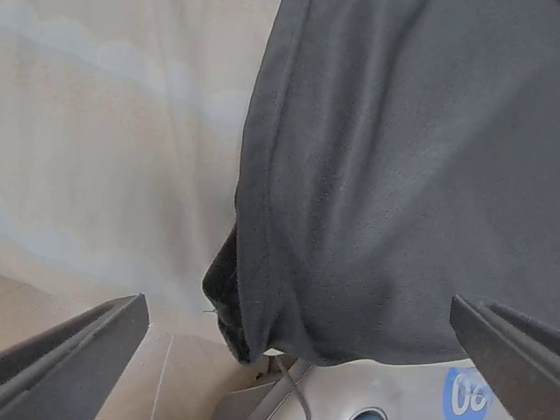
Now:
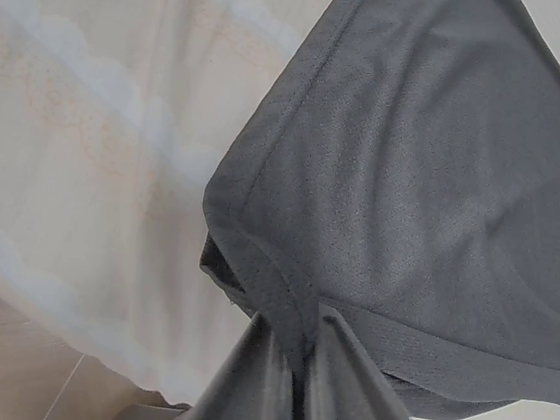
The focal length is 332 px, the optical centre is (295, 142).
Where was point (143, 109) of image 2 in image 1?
[163, 74]
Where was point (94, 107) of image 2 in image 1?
[117, 85]
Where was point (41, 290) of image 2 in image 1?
[116, 269]
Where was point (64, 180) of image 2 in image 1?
[109, 157]
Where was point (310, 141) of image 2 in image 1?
[322, 63]
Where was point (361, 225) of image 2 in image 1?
[392, 126]
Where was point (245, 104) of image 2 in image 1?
[253, 47]
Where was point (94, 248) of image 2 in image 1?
[156, 211]
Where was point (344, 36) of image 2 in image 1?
out of view
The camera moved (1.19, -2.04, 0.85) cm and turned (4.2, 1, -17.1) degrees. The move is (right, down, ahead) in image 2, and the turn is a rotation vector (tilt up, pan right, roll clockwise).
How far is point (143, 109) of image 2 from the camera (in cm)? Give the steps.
In image 1: (163, 74)
Lens distortion: too large to triangulate
Depth ≈ 12.2 cm
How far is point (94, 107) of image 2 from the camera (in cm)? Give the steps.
In image 1: (117, 85)
Lens distortion: too large to triangulate
Depth ≈ 11.3 cm
